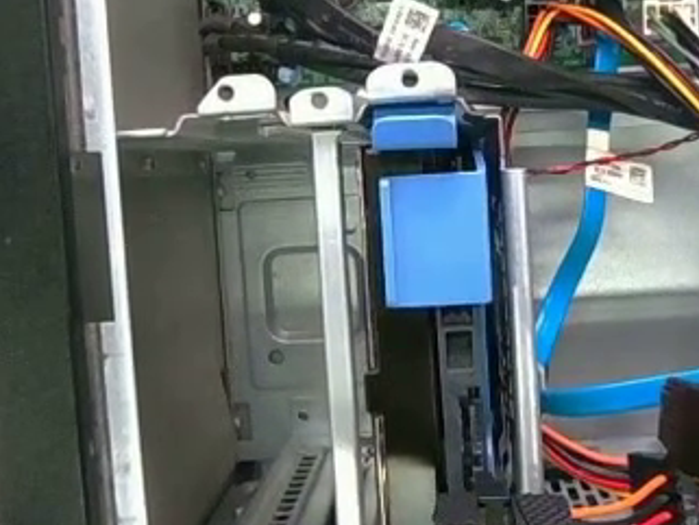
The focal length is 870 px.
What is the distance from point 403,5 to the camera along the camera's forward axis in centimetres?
22.8

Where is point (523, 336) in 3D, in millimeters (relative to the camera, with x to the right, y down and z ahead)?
(37, 16, 181)

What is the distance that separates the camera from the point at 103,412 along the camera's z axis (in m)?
0.170

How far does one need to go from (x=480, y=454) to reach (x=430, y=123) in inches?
2.72

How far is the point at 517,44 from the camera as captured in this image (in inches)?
11.74

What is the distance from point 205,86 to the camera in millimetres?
304

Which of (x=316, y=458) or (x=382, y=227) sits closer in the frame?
(x=382, y=227)

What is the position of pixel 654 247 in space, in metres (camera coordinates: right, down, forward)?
(0.116, -0.006, 0.320)

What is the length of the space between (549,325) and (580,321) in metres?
0.075

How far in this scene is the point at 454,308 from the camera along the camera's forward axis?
176 millimetres

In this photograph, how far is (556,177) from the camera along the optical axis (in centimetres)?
32.1

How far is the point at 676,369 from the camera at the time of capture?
324 millimetres

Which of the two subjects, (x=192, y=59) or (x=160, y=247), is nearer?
(x=160, y=247)

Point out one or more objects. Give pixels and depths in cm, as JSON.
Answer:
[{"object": "disk", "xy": [473, 412], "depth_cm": 17.9}, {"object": "metal drive cage", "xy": [262, 325], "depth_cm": 33.5}]

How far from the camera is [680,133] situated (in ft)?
1.045

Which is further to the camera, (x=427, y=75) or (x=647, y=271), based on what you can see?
(x=647, y=271)

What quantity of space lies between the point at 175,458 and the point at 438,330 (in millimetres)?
109

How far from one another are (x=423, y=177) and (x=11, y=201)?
7.5 cm
